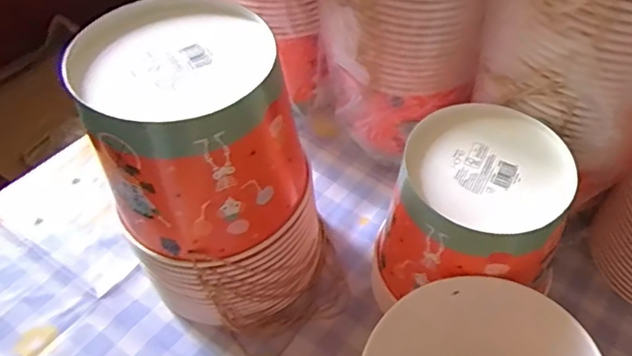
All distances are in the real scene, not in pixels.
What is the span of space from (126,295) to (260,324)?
0.450 feet

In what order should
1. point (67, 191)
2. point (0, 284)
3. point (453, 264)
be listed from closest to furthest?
point (453, 264)
point (0, 284)
point (67, 191)

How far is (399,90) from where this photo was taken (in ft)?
1.637

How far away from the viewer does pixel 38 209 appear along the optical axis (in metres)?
0.613

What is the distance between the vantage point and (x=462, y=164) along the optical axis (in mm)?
396

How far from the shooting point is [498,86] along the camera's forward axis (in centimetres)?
43.4

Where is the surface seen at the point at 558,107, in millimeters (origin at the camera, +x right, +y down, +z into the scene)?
(190, -56, 390)

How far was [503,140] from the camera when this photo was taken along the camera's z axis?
40.7 centimetres

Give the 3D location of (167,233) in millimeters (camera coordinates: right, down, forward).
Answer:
(-105, 41, 402)

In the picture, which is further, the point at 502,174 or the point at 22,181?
the point at 22,181

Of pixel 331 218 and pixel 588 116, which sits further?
pixel 331 218

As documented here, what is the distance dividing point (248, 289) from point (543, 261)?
9.80 inches

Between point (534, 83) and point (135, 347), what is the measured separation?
42.3 centimetres

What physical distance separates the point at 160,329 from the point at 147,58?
0.263 metres

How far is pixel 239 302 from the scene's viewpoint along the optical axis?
478 millimetres

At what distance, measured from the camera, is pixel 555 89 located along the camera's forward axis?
383 millimetres

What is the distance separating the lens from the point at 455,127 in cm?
41.6

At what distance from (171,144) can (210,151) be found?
0.023 m

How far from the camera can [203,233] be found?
15.67 inches

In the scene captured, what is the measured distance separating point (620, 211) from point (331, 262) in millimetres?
299

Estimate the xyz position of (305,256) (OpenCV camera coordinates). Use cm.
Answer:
(-0.8, 7.4, 49.7)

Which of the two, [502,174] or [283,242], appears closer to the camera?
[502,174]

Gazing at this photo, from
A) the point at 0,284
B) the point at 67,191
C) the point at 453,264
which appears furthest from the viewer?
the point at 67,191
